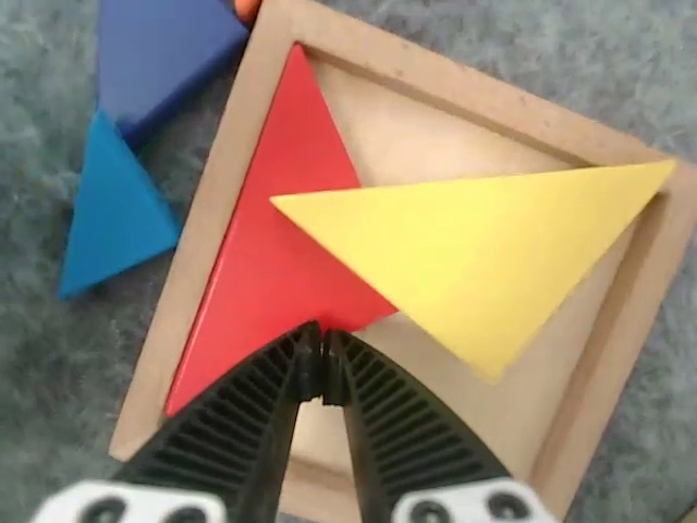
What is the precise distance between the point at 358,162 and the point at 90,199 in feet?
0.22

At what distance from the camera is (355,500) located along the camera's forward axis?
13.8cm

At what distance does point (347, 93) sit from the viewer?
131 millimetres

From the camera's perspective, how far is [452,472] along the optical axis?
83 millimetres

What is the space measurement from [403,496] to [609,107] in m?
0.12

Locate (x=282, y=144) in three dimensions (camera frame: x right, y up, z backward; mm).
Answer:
(-19, 30, -125)

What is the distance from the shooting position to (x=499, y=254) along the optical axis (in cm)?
13.0

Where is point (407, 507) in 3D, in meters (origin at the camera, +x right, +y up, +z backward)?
(0.007, -0.036, -0.072)

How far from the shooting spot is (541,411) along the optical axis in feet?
0.47

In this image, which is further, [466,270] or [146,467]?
[466,270]

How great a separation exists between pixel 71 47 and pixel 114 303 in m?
0.07

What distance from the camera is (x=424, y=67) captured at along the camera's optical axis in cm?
12.5

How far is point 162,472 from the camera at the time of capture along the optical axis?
0.266 feet

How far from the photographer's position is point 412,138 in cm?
13.4

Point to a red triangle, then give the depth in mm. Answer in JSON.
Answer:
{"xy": [273, 274], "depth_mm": 129}

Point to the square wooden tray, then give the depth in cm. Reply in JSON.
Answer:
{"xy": [457, 92], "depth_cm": 12.6}

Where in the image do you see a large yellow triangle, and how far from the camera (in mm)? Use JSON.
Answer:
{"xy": [490, 256], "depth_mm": 130}

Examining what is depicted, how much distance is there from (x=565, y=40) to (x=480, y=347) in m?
0.09
